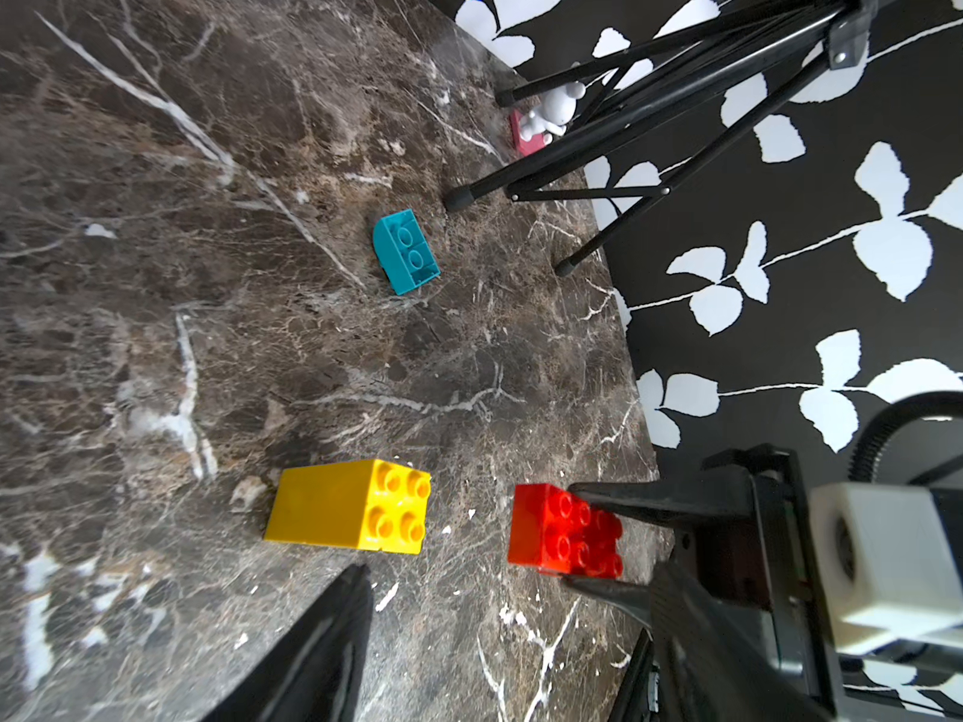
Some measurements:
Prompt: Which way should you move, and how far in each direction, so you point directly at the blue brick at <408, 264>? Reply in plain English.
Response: 6.7 cm left and 1.1 cm up, roughly.

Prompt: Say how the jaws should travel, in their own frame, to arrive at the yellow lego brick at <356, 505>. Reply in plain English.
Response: Shift 5.9 cm left, 3.5 cm down and 5.5 cm forward.

